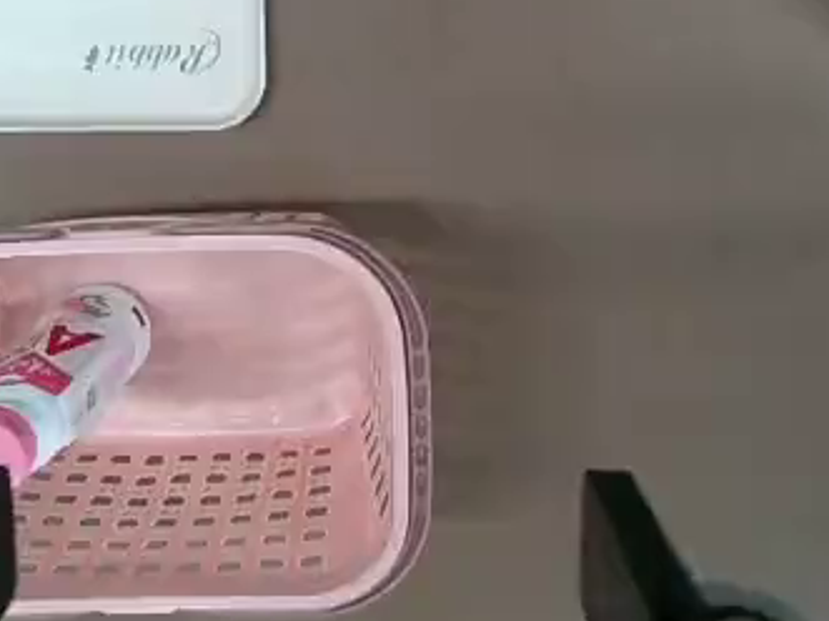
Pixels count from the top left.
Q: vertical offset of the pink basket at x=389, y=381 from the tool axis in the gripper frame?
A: 94 millimeters down.
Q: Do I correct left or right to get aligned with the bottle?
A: Left.
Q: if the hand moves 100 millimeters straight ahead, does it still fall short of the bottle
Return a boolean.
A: True
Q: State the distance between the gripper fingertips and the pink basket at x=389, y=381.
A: 327 millimeters.
